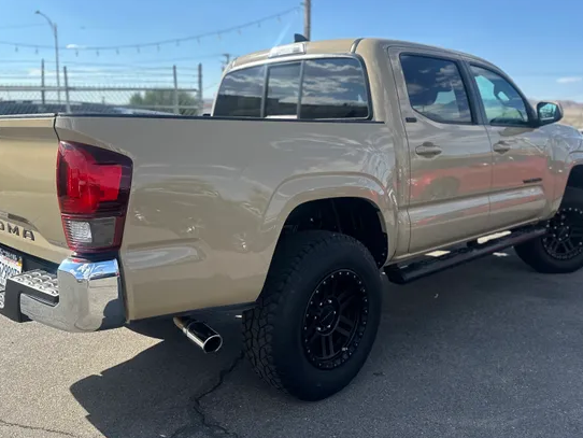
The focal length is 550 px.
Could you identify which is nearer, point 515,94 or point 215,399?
point 215,399

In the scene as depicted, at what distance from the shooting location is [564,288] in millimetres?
5142

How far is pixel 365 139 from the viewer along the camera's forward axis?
3199 mm

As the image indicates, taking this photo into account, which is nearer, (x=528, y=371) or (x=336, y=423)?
(x=336, y=423)

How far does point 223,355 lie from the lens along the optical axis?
370 cm

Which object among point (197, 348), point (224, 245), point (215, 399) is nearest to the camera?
point (224, 245)

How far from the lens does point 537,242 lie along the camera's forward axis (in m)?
5.55

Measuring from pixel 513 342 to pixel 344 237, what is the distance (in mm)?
1631

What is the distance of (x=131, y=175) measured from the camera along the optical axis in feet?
7.41

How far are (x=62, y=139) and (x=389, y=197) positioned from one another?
1922mm

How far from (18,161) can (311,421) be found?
1.94 metres

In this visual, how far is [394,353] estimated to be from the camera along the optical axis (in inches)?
147

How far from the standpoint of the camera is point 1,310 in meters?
2.69

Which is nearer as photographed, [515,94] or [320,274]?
[320,274]

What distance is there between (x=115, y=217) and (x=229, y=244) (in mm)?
544

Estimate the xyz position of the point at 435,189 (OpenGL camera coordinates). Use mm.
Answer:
(986, 200, -3763)

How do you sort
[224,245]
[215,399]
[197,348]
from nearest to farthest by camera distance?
[224,245], [215,399], [197,348]

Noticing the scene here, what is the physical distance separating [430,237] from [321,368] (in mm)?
1335

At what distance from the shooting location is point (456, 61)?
418 centimetres

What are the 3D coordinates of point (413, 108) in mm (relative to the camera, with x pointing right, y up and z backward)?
(808, 734, -3618)

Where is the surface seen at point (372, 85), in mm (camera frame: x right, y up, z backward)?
(519, 853, -3494)

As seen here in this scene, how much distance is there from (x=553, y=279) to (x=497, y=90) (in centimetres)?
210

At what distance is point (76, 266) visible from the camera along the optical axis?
7.38ft
